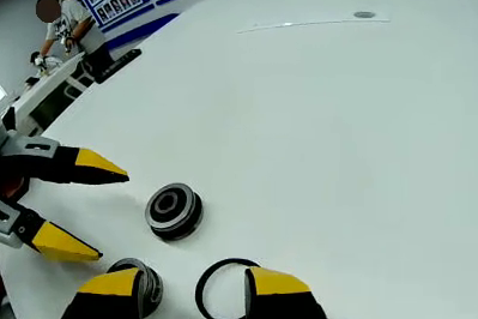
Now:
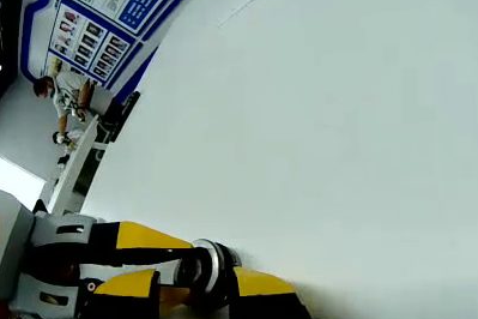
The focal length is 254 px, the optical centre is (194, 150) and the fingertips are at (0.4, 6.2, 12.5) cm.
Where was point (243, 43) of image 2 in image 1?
[254, 58]
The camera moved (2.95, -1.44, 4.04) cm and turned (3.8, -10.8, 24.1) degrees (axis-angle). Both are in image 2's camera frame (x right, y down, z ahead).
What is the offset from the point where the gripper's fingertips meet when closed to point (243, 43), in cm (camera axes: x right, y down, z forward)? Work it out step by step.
Same point in image 1: (254, 58)
Lens distortion: too large to triangulate
Depth by eye: about 28.9 cm
Right of the camera: about 6.1 cm
Down from the camera: about -13.2 cm
Offset = (right, down, depth) - fingertips = (6.1, -13.2, 28.9) - (0.4, 6.2, 12.5) = (5.7, -19.4, 16.4) cm
Between the fingers? no
